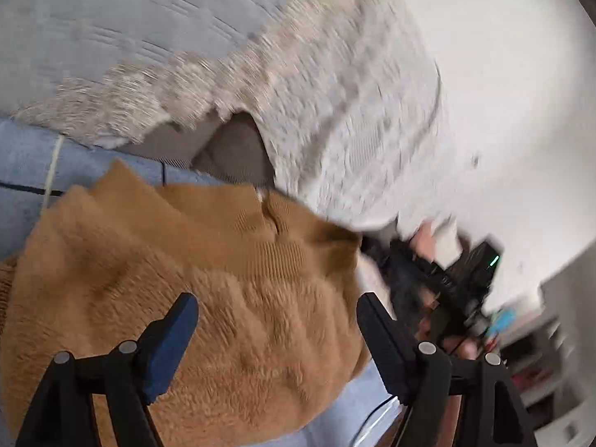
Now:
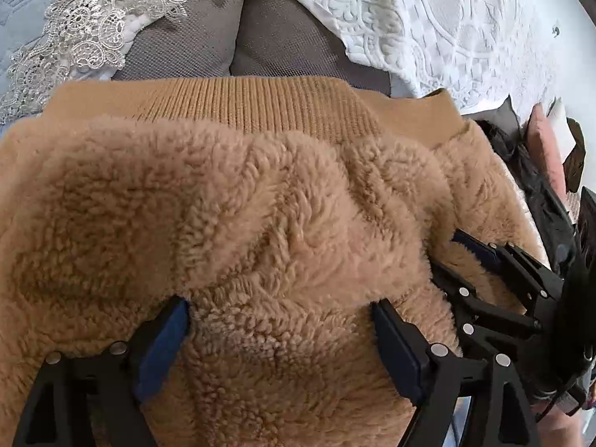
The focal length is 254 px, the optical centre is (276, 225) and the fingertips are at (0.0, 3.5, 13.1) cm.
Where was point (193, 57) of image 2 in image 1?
[178, 149]
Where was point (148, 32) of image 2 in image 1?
[165, 126]
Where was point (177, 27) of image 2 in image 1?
[182, 129]
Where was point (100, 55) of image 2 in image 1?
[129, 127]
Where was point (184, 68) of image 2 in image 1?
[170, 154]
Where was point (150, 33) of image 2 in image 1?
[166, 127]
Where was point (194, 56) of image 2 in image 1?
[178, 148]
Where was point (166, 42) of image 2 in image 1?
[170, 136]
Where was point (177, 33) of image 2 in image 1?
[180, 133]
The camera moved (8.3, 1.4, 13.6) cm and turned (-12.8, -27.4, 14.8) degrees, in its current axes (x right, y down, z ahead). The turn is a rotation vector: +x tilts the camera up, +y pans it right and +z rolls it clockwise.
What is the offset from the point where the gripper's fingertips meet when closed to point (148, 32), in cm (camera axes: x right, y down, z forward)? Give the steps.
Match in image 1: (165, 126)
Lens distortion: too large to triangulate
Estimated depth: about 17.3 cm
Right of the camera: about -12.8 cm
Down from the camera: about -19.2 cm
Offset = (right, down, depth) - fingertips = (-12.8, -19.2, 17.3) - (0.0, 3.5, 13.1) = (-12.8, -22.7, 4.2) cm
Between the fingers? no
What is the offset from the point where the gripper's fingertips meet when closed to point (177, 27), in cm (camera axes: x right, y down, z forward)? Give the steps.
Match in image 1: (182, 129)
Lens distortion: too large to triangulate
Estimated depth: about 18.6 cm
Right of the camera: about -10.2 cm
Down from the camera: about -20.3 cm
Offset = (right, down, depth) - fingertips = (-10.2, -20.3, 18.6) - (0.0, 3.5, 13.1) = (-10.2, -23.8, 5.5) cm
Between the fingers? no
